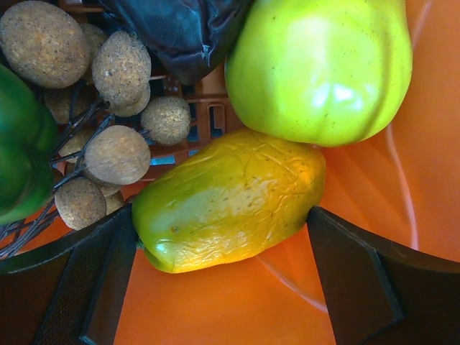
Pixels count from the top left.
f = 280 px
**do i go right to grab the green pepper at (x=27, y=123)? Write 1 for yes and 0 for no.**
0

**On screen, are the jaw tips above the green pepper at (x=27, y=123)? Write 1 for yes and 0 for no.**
0

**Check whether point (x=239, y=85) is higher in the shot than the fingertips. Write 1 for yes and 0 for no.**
1

